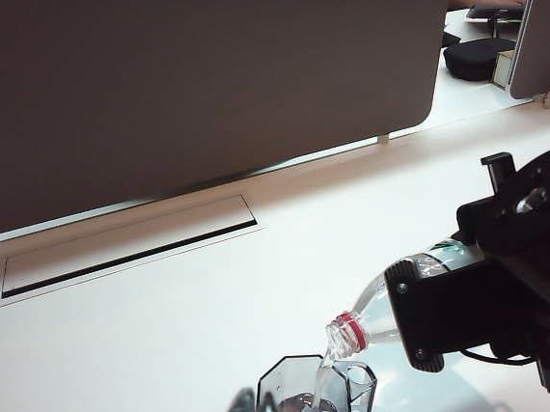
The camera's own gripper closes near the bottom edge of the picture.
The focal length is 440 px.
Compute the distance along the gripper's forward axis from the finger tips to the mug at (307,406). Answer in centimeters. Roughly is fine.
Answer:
23 cm.
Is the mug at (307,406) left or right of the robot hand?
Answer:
Right.
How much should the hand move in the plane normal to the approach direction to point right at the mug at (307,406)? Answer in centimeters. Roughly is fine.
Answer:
Right by 1 cm, down by 28 cm.
